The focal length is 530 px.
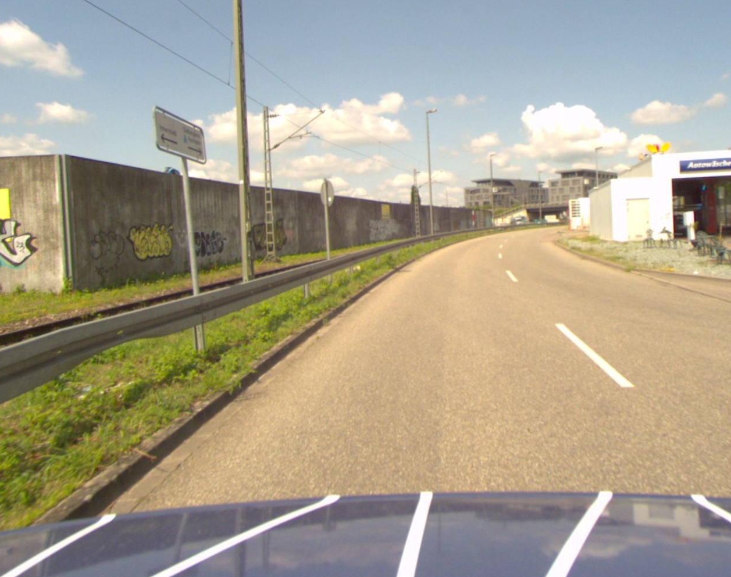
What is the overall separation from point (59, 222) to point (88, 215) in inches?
37.4

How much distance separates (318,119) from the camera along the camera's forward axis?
2524cm

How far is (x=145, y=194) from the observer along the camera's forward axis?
65.1ft

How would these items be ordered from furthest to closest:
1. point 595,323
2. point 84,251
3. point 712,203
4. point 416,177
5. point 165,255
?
point 416,177
point 712,203
point 165,255
point 84,251
point 595,323

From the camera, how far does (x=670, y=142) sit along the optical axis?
33.6 meters

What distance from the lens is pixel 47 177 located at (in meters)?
15.9

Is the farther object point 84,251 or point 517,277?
point 84,251

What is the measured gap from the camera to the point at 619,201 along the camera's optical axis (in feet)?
85.9

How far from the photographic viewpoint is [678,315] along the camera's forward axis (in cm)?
837

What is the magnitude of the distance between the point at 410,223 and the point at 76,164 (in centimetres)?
4631

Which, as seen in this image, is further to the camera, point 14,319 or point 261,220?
point 261,220

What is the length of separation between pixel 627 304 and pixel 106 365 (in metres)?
8.65

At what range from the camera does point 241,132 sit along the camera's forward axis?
11.1 meters

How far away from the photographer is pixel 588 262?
724 inches

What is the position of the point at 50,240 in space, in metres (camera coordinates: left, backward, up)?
(8.76, -16.17, 1.46)

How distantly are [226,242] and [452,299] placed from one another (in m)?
17.2

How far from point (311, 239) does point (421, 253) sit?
11724mm

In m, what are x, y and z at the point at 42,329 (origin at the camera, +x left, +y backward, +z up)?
(6.16, -11.35, -0.71)

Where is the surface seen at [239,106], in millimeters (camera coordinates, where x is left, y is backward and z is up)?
(2525, -10959, 3782)

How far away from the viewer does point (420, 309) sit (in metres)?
10.3

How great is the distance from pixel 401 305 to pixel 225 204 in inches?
680

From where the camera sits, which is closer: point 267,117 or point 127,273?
point 127,273

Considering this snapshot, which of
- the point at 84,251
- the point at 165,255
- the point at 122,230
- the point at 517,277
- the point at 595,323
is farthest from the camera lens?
the point at 165,255
